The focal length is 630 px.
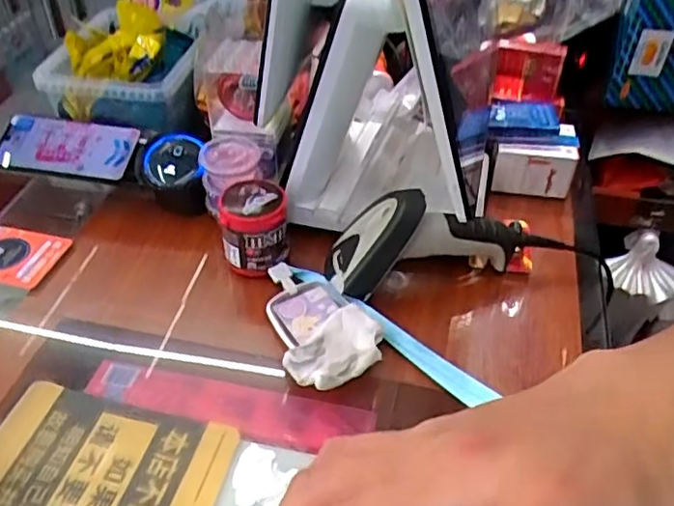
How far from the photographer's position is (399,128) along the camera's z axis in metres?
0.792

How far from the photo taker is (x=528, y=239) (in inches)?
24.87

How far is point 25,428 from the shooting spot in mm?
536

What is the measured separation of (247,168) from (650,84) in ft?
1.980

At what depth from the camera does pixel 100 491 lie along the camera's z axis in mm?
503

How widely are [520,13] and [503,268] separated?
0.455 metres

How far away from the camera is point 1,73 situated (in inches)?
93.62

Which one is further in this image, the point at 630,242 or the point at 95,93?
the point at 630,242

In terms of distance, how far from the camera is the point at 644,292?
103.8cm

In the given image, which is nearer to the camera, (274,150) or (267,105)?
(267,105)

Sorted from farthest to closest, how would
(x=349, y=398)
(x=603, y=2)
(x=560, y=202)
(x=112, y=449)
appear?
1. (x=603, y=2)
2. (x=560, y=202)
3. (x=349, y=398)
4. (x=112, y=449)

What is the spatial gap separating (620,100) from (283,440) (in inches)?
27.26

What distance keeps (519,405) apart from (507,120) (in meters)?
0.566

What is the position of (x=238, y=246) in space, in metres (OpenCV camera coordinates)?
(-0.093, -0.006, 0.600)

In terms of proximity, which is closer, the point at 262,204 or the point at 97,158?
the point at 262,204

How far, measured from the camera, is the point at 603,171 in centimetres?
100.0

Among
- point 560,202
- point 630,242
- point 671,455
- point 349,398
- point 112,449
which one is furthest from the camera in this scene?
point 630,242

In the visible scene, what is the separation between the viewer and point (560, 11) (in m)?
0.862

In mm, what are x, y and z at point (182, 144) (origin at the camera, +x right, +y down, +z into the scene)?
(-167, -117, 683)

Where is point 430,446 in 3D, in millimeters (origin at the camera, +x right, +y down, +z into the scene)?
(30, 63, 205)

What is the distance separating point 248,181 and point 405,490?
0.466m

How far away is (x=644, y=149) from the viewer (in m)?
0.973

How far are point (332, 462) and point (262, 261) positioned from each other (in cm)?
42.3
